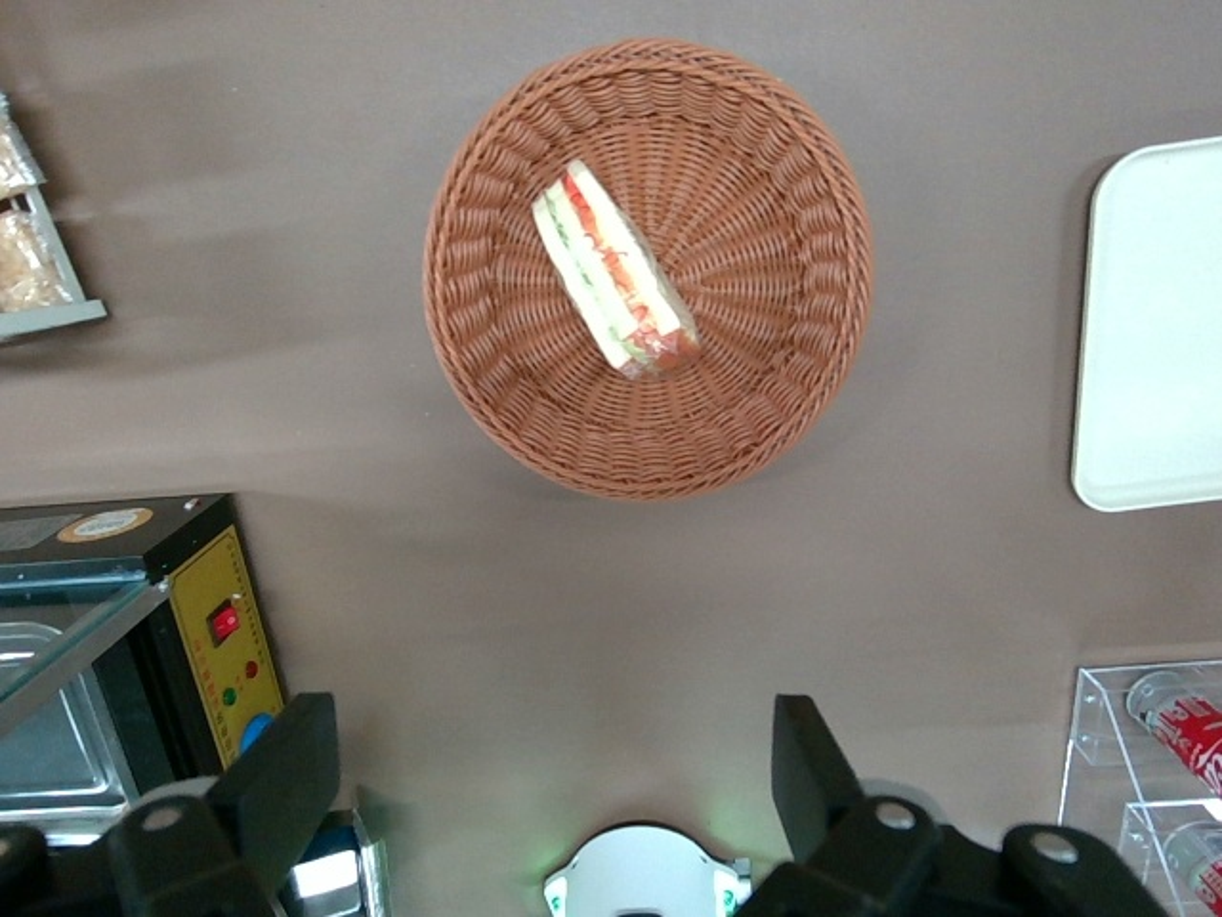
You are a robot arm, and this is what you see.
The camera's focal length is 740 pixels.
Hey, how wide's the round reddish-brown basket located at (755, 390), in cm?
roughly 28.8 centimetres
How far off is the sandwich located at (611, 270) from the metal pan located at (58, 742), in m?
They're about 0.501 metres apart.
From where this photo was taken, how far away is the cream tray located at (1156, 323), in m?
The cream tray located at (1156, 323) sits about 0.537 metres away.
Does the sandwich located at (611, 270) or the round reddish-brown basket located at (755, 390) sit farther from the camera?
Looks like the round reddish-brown basket.
